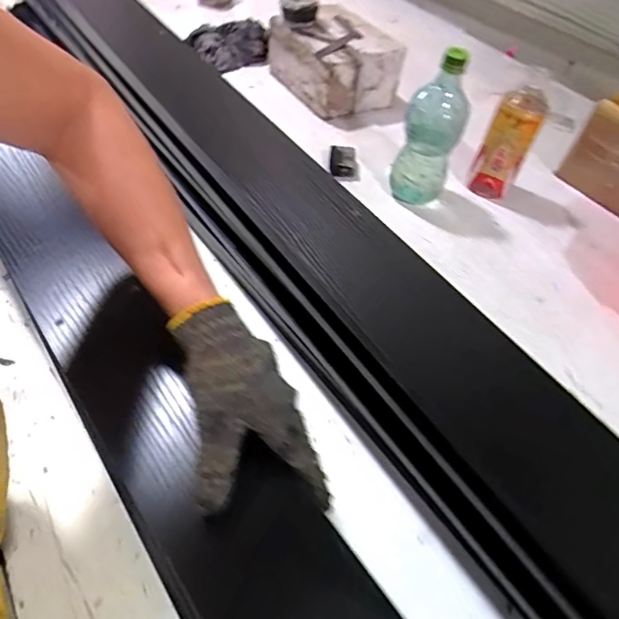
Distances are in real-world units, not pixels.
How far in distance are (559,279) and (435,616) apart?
44.1 centimetres

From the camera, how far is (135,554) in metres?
0.384

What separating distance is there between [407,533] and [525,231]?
476 mm

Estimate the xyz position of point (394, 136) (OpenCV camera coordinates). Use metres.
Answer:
(0.150, -0.305, 0.833)

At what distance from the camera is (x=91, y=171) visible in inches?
13.27

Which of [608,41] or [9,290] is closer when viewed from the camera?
[9,290]

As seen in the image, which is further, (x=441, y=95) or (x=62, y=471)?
(x=441, y=95)

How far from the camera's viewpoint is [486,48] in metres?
1.065

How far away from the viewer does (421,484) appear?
0.394 m

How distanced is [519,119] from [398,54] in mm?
294

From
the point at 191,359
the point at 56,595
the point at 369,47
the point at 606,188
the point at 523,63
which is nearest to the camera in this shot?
the point at 191,359

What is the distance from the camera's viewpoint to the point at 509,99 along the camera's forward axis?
62.4 centimetres

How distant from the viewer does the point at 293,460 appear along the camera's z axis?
0.334 meters

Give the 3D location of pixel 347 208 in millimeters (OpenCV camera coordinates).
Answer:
(38, -100, 467)

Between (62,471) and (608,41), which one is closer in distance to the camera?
(62,471)

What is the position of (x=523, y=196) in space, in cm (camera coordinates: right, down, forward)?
(32.7, -17.3, 72.0)

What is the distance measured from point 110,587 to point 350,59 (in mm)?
802

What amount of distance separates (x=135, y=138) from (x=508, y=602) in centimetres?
46.7

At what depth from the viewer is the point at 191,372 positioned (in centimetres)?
32.4

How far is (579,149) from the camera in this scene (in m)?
0.725

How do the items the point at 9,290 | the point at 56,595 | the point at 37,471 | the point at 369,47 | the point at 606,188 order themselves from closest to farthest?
the point at 56,595, the point at 37,471, the point at 9,290, the point at 606,188, the point at 369,47

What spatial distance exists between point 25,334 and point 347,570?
418 mm

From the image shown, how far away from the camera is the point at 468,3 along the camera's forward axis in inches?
44.45
